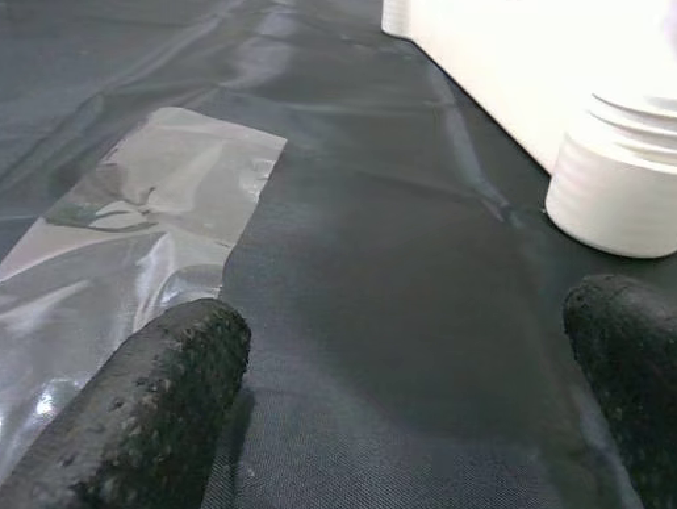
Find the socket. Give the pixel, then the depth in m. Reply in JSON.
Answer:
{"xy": [639, 188], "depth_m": 0.174}

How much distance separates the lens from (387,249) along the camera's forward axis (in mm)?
197

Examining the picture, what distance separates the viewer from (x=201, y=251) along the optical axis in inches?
7.28

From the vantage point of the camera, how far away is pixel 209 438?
0.261 ft

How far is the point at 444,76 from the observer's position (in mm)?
382

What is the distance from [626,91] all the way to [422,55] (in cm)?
28.1

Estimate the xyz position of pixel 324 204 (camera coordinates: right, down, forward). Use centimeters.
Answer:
(-0.6, -2.0, 21.9)

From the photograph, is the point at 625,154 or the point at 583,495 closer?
the point at 583,495

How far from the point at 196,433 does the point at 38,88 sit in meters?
0.300

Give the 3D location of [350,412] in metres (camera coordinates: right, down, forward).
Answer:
(0.003, 0.040, 0.133)

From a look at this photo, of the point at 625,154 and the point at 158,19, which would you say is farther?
the point at 158,19

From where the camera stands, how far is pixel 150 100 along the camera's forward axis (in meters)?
0.299

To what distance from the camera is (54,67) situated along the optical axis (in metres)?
0.339

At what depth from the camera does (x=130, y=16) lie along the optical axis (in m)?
0.461

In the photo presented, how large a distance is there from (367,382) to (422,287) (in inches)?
1.92

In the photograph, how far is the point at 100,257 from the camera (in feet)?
0.571

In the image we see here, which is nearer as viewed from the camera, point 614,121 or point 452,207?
point 614,121

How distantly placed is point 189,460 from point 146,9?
501mm
